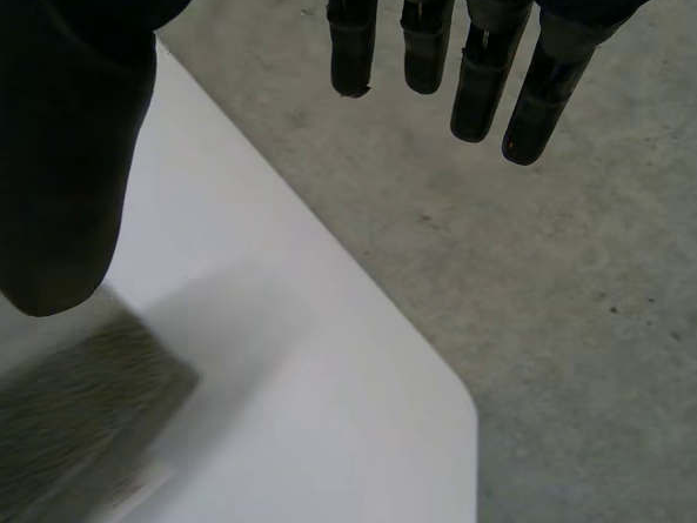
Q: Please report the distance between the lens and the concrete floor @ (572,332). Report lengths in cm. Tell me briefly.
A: About 58.6 cm from the camera.
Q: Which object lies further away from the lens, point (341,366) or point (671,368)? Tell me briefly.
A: Point (671,368).
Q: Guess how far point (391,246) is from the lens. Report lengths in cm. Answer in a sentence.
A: I'd estimate 61.2 cm.
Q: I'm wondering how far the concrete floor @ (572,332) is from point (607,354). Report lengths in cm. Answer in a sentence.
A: My estimate is 5.0 cm.
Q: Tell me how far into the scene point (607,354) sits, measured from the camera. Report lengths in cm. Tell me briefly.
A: About 58.4 cm from the camera.
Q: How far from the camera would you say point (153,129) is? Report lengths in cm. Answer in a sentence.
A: Its depth is about 47.0 cm.
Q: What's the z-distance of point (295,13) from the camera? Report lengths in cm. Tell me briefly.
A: Estimated at 55.0 cm.
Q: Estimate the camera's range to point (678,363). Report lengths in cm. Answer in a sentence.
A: It's about 56.5 cm away.
